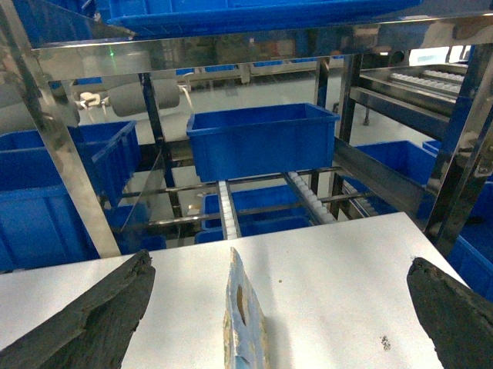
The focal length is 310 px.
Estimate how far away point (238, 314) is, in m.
0.29
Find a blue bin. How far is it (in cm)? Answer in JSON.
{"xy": [300, 140], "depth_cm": 97.1}
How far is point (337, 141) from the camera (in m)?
1.13
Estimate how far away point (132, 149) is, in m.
1.06
